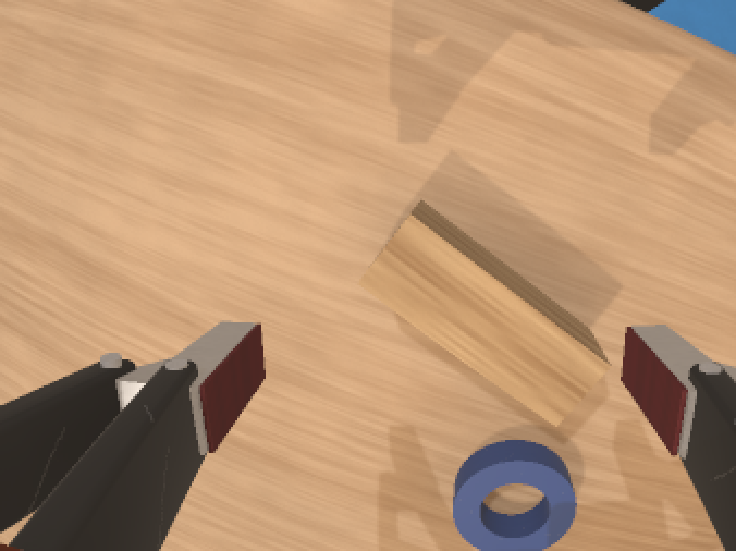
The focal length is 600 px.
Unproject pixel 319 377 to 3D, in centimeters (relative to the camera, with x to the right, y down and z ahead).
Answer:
(-2.3, 4.7, 27.1)

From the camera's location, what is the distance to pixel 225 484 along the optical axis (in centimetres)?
29.6

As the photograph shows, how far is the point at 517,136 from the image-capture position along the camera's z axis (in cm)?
23.0

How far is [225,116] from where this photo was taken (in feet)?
0.817

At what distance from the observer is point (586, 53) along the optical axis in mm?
217

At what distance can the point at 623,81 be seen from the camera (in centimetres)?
21.7

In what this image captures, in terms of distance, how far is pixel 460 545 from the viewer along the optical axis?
28.2 centimetres

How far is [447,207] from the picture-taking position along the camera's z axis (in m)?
0.242

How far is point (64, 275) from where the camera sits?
28.4 centimetres

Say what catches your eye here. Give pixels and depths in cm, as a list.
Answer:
- block (486, 314): 20.6 cm
